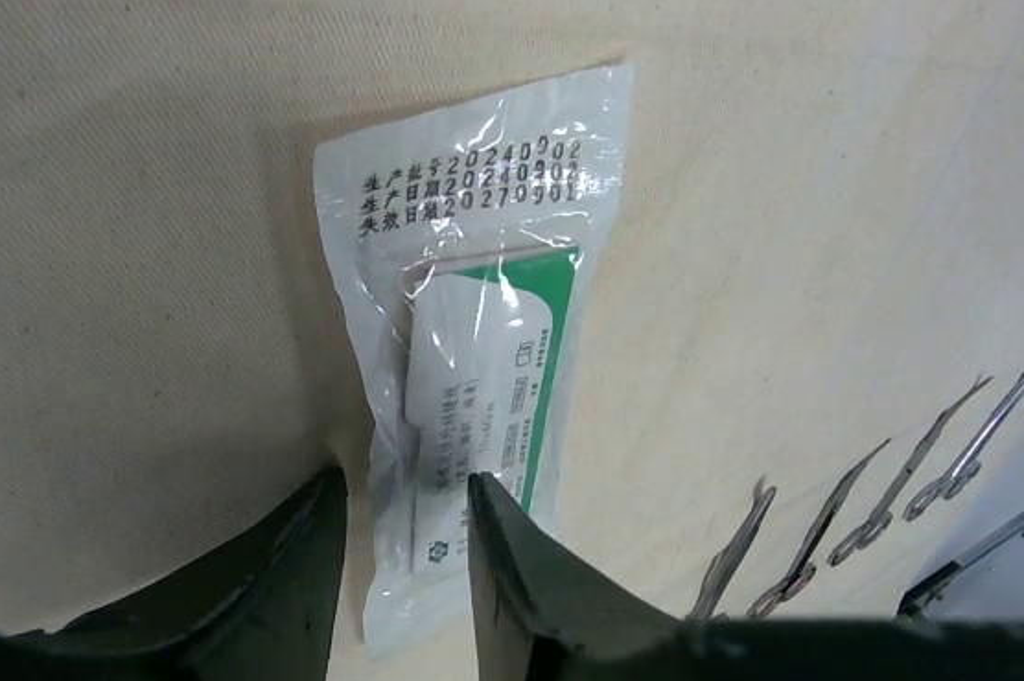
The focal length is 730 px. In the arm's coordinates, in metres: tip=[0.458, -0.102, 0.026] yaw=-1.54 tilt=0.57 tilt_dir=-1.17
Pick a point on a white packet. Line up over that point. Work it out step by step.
White packet: at (468, 214)
Going straight down, the gripper lands at: (398, 474)
Offset right in the picture ≈ 0.016 m
Offset up in the picture ≈ 0.054 m
Picture right, in the arm's axes = (cos(yaw), sin(yaw)) = (cos(-1.54), sin(-1.54)) = (0.031, -1.000)
Picture up, in the arm's axes = (-sin(yaw), cos(yaw)) = (1.000, 0.031)
Move = offset right × picture right + offset up × picture up = 0.016 × (0.031, -1.000) + 0.054 × (1.000, 0.031) = (0.054, -0.014) m
Target = tip + move = (0.458, -0.102) + (0.054, -0.014) = (0.512, -0.116) m
Length of the move = √(0.054² + (-0.014)²) = 0.056 m
Lined up already (within 0.02 m)? 0.056 ≥ 0.02, so no
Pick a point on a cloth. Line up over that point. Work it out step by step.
Cloth: at (100, 357)
Going straight down, the gripper lands at: (398, 474)
Offset right in the picture ≈ -0.047 m
Offset up in the picture ≈ 0.045 m
Picture right, in the arm's axes = (cos(yaw), sin(yaw)) = (cos(-1.54), sin(-1.54)) = (0.031, -1.000)
Picture up, in the arm's axes = (-sin(yaw), cos(yaw)) = (1.000, 0.031)
Move = offset right × picture right + offset up × picture up = -0.047 × (0.031, -1.000) + 0.045 × (1.000, 0.031) = (0.044, 0.048) m
Target = tip + move = (0.458, -0.102) + (0.044, 0.048) = (0.502, -0.054) m
Length of the move = √(0.044² + 0.048²) = 0.065 m
Lined up already (within 0.02 m)? 0.065 ≥ 0.02, so no
